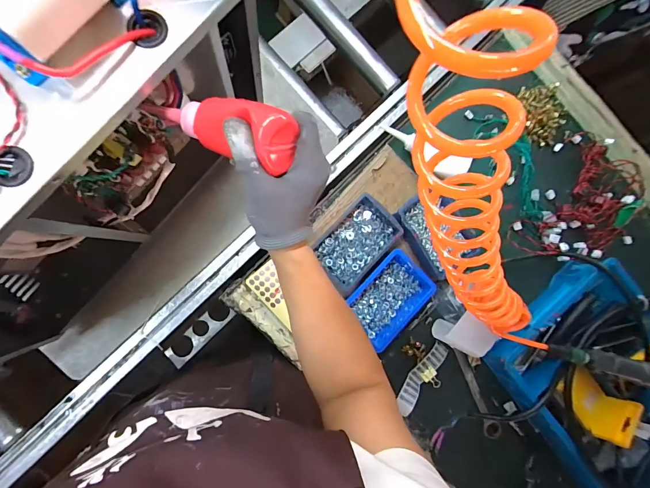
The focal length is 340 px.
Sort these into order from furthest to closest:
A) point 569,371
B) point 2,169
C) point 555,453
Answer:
point 555,453 > point 569,371 > point 2,169

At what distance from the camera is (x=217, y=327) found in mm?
622

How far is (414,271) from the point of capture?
575 millimetres

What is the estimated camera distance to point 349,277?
554 mm

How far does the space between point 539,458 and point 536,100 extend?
0.69m

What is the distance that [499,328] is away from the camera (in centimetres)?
51.7

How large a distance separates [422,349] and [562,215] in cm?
36.9

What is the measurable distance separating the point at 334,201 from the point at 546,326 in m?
0.41

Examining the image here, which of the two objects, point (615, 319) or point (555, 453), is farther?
point (555, 453)

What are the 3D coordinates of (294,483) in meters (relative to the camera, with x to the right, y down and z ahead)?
(-0.019, 0.151, 0.213)

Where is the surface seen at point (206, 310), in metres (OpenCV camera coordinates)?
(-0.219, 0.123, 0.625)

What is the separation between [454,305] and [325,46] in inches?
27.00

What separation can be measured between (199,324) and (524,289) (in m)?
0.61

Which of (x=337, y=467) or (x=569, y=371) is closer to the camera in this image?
(x=337, y=467)

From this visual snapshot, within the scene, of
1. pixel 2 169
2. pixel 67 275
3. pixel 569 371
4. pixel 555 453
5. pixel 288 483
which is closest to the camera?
pixel 288 483

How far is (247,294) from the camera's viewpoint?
1.872 ft

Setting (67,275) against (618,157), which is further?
(618,157)

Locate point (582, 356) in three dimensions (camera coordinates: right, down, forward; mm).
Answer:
(427, 186, 559)

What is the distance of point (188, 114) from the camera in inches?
11.05

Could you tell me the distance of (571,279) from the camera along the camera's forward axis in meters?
0.62

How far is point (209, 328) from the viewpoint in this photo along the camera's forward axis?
623 millimetres

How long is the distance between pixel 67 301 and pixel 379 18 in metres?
1.29

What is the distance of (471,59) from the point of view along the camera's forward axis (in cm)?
13.4
